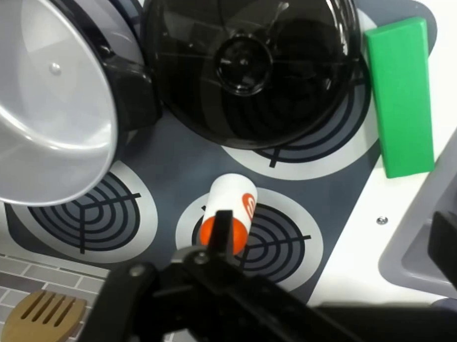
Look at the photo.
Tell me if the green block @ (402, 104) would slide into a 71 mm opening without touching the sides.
Yes.

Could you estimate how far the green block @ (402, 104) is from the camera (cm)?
20.4 cm.

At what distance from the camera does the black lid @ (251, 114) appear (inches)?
8.7 in.

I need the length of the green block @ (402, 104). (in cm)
9.1 cm.

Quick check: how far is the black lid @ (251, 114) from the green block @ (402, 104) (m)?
0.087 m.

